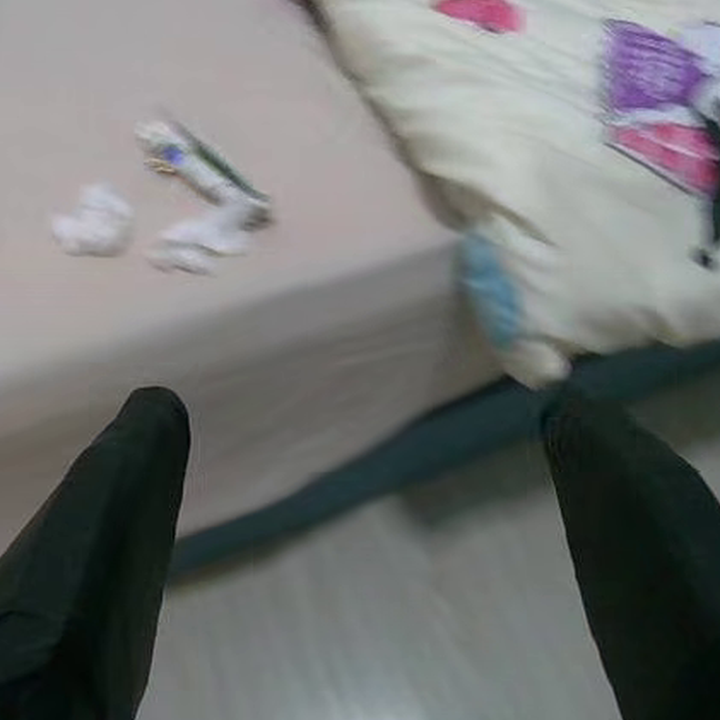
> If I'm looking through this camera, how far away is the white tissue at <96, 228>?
538 mm
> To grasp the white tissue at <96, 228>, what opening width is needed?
63 mm
